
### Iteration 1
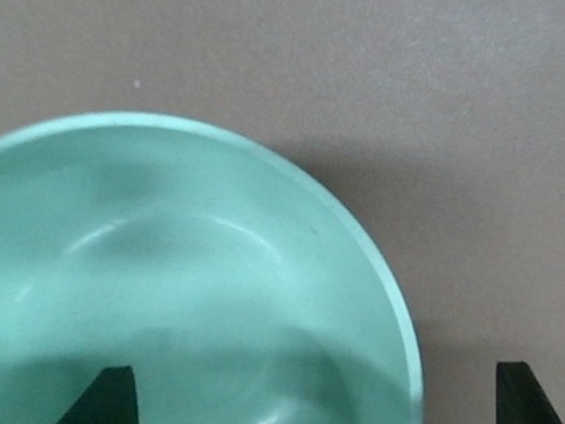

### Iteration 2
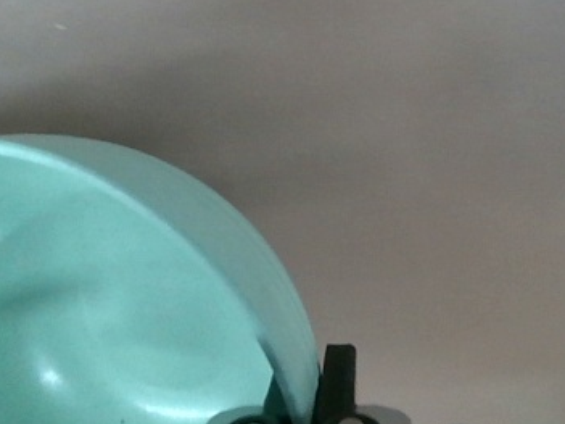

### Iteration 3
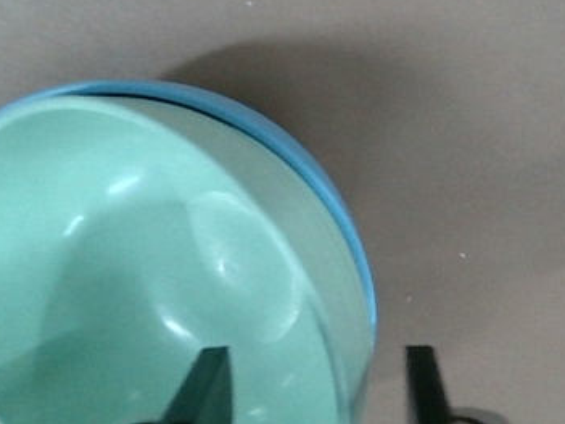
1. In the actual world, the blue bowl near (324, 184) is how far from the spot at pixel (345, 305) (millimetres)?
33 mm
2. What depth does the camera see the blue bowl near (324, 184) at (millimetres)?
163 mm
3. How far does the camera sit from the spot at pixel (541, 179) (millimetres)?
205 mm
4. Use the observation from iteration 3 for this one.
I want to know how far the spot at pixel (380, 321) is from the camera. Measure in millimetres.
240 mm
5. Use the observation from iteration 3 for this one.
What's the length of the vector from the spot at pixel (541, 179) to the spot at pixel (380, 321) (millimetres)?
81 mm
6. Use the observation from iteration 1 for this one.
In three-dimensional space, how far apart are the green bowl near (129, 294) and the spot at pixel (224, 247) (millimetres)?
32 mm
